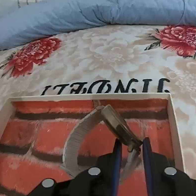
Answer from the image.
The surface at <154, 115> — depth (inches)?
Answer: 9 in.
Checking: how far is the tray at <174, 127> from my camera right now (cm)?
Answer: 18 cm.
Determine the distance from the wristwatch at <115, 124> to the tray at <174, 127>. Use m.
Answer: 0.12 m.
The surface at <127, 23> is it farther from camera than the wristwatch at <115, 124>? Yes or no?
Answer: Yes.
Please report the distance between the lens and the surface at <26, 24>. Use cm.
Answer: 59 cm.
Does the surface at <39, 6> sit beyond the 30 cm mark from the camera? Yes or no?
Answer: Yes.
